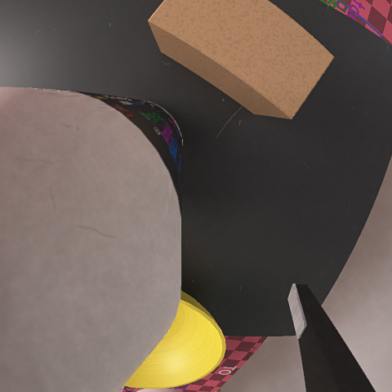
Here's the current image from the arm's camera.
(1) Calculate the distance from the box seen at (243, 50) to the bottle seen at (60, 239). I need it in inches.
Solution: ~4.0 in
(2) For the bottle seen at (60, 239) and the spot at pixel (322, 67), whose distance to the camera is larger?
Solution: the spot at pixel (322, 67)
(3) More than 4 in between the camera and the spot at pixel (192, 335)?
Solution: yep
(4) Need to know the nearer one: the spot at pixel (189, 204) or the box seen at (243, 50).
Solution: the box seen at (243, 50)
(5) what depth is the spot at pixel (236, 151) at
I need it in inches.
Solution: ~6.9 in
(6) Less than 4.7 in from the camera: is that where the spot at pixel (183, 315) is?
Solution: nope
